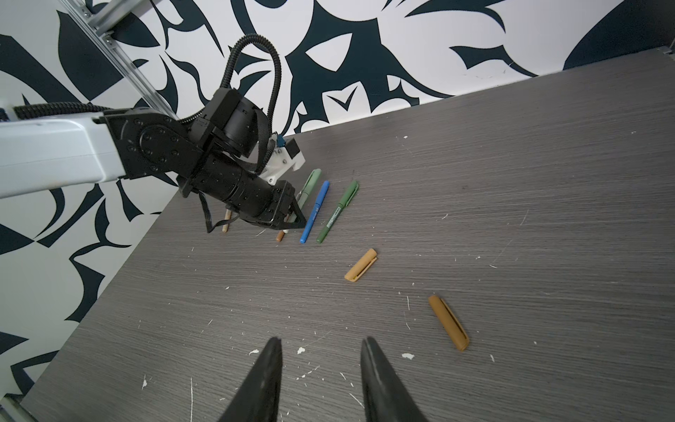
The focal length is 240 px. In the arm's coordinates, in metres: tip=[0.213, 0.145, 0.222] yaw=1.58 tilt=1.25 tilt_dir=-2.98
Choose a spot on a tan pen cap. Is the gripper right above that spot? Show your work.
Tan pen cap: at (455, 331)
Spot straight below the gripper: (407, 407)
Offset right in the picture ≈ 0.067 m
Offset up in the picture ≈ 0.057 m
Picture right, in the arm's axes = (cos(yaw), sin(yaw)) = (cos(1.58), sin(1.58)) = (-0.009, 1.000)
Picture up, in the arm's axes = (-sin(yaw), cos(yaw)) = (-1.000, -0.009)
Move = offset right × picture right + offset up × picture up = 0.067 × (-0.009, 1.000) + 0.057 × (-1.000, -0.009) = (-0.058, 0.066) m
Target = tip + move = (0.213, 0.145) + (-0.058, 0.066) = (0.155, 0.211) m
Distance to move = √((-0.058)² + 0.066²) = 0.088 m
Lined up (within 0.02 m)? 0.088 ≥ 0.02, so no
